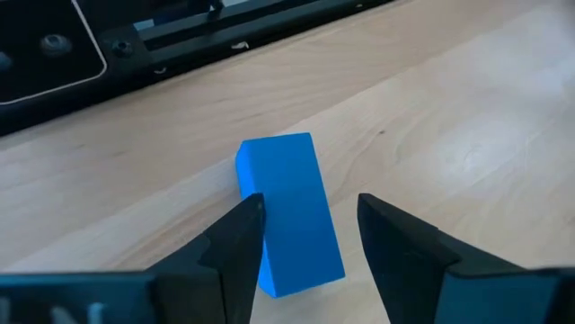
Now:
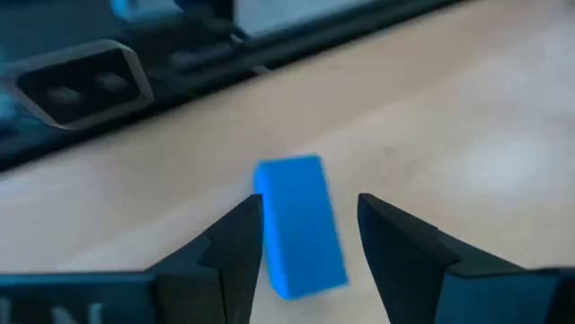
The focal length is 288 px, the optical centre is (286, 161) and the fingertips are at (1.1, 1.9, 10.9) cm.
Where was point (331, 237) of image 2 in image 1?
[325, 227]
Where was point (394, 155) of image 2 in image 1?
[387, 138]
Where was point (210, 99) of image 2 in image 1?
[186, 76]
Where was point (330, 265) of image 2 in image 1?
[325, 259]
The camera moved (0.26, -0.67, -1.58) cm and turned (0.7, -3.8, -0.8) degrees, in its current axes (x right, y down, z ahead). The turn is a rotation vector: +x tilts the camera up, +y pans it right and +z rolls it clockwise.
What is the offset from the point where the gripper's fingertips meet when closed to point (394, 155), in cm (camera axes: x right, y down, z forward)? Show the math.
Match in image 1: (387, 138)
Lens distortion: small
Without the rotation = (387, 138) rotated by (-0.7, 3.8, 0.8) degrees = (409, 143)
Parallax in x = 409 - 394 = 15 px
Pixels from centre = 409 - 286 = 123 px
Depth = (focal length * move right - pixels from centre * move ahead) / parallax = (288 * 0.26 - 123 * (-1.58)) / 15 = (74.88 - (-194.34)) / 15 = 269.22 / 15 = 17.9 cm
Right of the camera = (x - centre x) * depth / focal length = (394 - 286) * 17.9 / 288 = 6.7 cm
Down from the camera = (y - centre y) * depth / focal length = (155 - 161) * 17.9 / 288 = -0.4 cm
From the fingertips = (right, down, depth) - fingertips = (6.7, -0.4, 17.9) - (1.1, 1.9, 10.9) = (5.6, -2.3, 7.0) cm
Between the fingers? no
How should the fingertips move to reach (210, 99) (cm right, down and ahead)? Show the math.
Match in image 1: (186, 76)
Lens distortion: small
Without the rotation = (186, 76) rotated by (-0.7, 3.8, 0.8) degrees = (208, 80)
Parallax in y = 80 - 99 = -19 px
Pixels from centre = 80 - 161 = -81 px
Depth = (focal length * move down - pixels from centre * move ahead) / parallax = (288 * (-0.67) - (-81) * (-1.58)) / (-19) = (-192.96 - 127.98) / (-19) = -320.94 / (-19) = 16.9 cm
Right of the camera = (x - centre x) * depth / focal length = (210 - 286) * 16.9 / 288 = -4.5 cm
Down from the camera = (y - centre y) * depth / focal length = (99 - 161) * 16.9 / 288 = -3.6 cm
From the fingertips = (right, down, depth) - fingertips = (-4.5, -3.6, 16.9) - (1.1, 1.9, 10.9) = (-5.6, -5.5, 6.0) cm
Between the fingers? no
